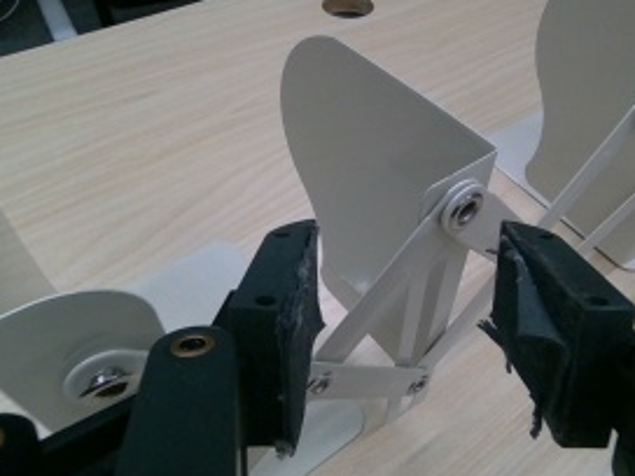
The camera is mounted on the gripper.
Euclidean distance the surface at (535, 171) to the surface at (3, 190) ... 33.5 centimeters
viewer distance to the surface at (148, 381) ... 6.6 centimeters
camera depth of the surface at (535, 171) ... 30.9 centimeters
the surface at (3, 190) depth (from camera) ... 33.5 centimeters
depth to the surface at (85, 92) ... 40.0 centimeters
